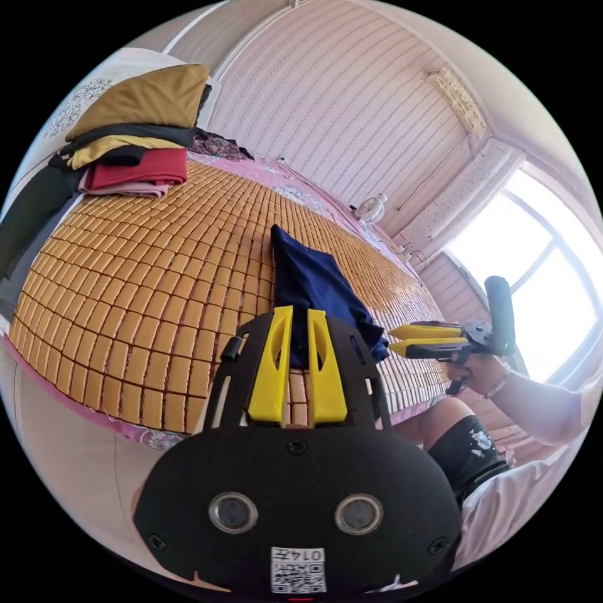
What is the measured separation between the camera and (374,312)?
1.814 feet

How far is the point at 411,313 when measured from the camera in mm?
794

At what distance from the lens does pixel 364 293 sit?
0.597 metres
